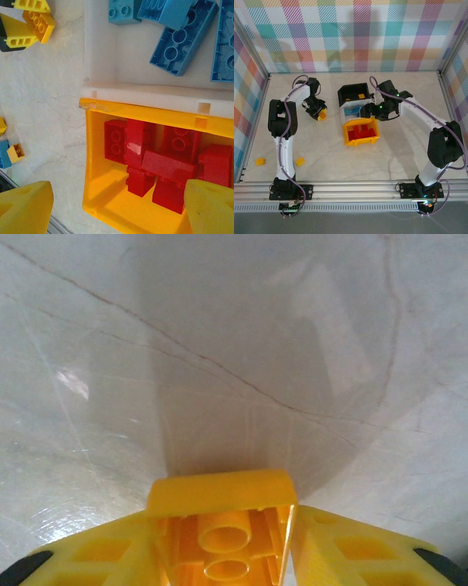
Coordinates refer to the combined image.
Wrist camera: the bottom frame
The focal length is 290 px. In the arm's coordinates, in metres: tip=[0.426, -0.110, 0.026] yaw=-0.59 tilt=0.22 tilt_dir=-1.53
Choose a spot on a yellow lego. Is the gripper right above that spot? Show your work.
Yellow lego: pixel (223, 526)
Where the gripper would land: (232, 520)
Gap right in the picture ≈ -0.005 m
Gap up in the picture ≈ 0.016 m (measured in the arm's xy plane; from this camera angle, the point appears below the landing spot)
Picture right, in the arm's axes = (cos(yaw), sin(yaw)) = (cos(-0.59), sin(-0.59)) = (0.831, -0.556)
Picture up, in the arm's axes = (-sin(yaw), cos(yaw)) = (0.556, 0.831)
Move = gap right × picture right + gap up × picture up = -0.005 × (0.831, -0.556) + 0.016 × (0.556, 0.831) = (0.005, 0.016) m
Goal = tip + move = (0.426, -0.110) + (0.005, 0.016) = (0.431, -0.094) m
Length of the move = √(0.005² + 0.016²) = 0.017 m
Lined up (within 0.02 m)? 0.017 < 0.02, so yes
